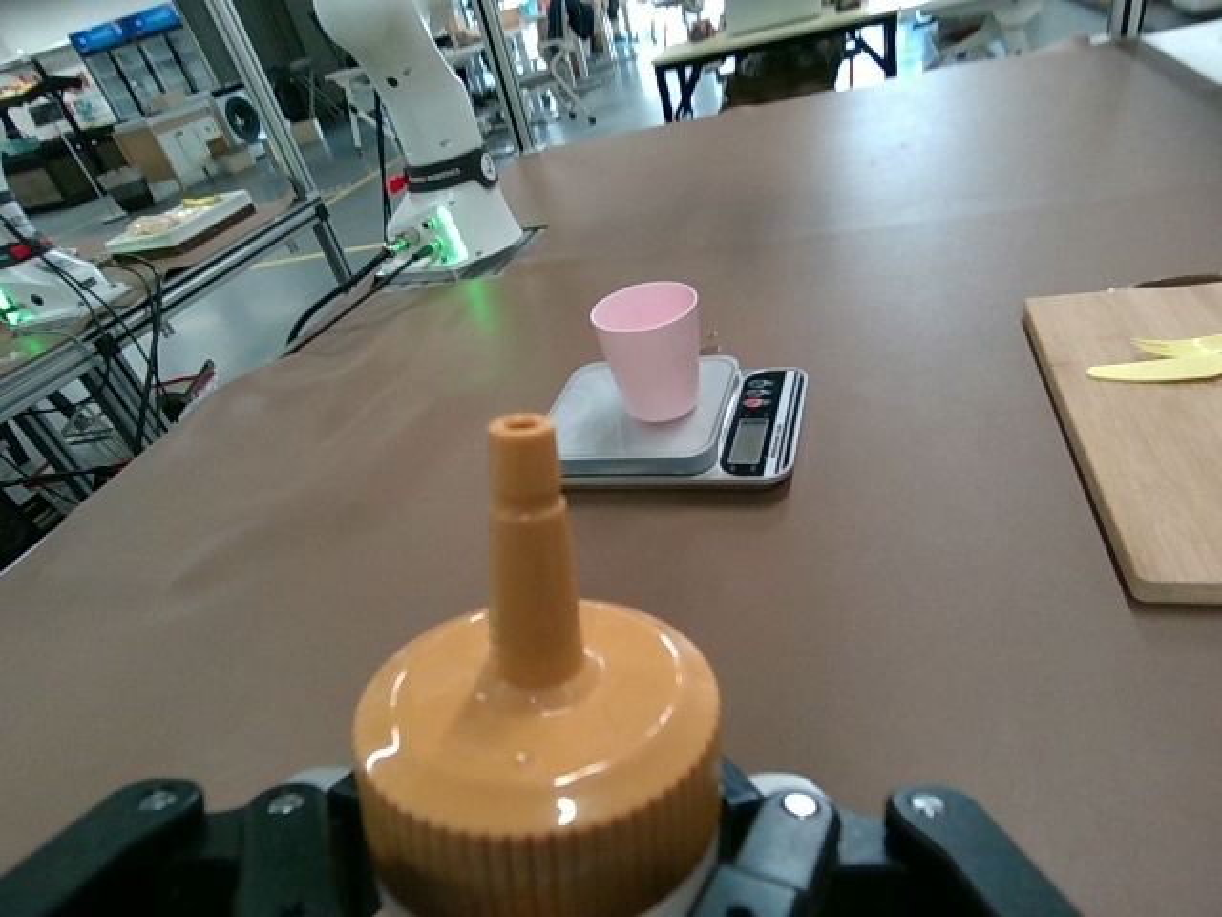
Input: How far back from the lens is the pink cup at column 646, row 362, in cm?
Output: The pink cup at column 646, row 362 sits about 50.6 centimeters away.
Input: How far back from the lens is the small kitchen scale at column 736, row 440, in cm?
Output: The small kitchen scale at column 736, row 440 sits about 53.7 centimeters away.
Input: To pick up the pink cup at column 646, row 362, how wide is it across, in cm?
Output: The pink cup at column 646, row 362: about 6.6 centimeters.
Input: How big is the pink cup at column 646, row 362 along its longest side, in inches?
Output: 4.1 inches.
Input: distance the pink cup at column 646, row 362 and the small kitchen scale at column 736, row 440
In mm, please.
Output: Estimated: 90 millimeters.
